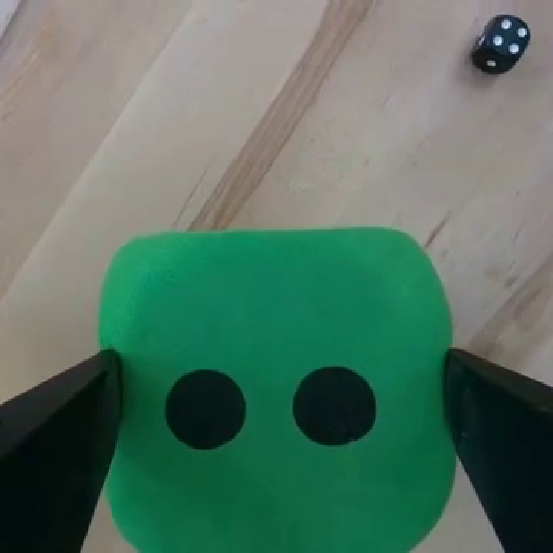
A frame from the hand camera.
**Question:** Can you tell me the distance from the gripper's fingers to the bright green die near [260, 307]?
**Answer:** Around 0.6 inches to the bright green die near [260, 307].

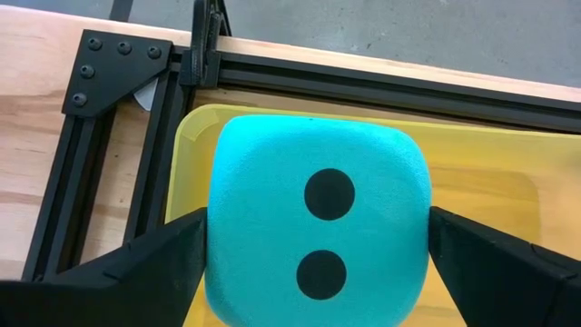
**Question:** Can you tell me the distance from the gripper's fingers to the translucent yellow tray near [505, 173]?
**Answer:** Around 7.2 inches to the translucent yellow tray near [505, 173].

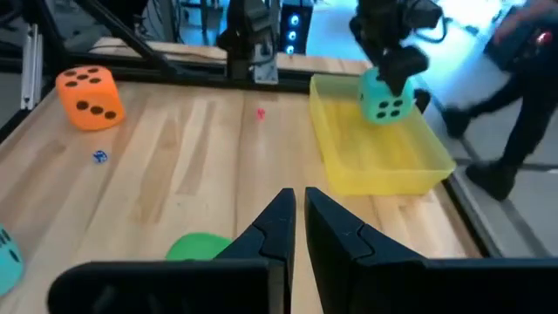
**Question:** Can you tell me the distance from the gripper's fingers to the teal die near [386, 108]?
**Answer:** Around 17.3 inches to the teal die near [386, 108].

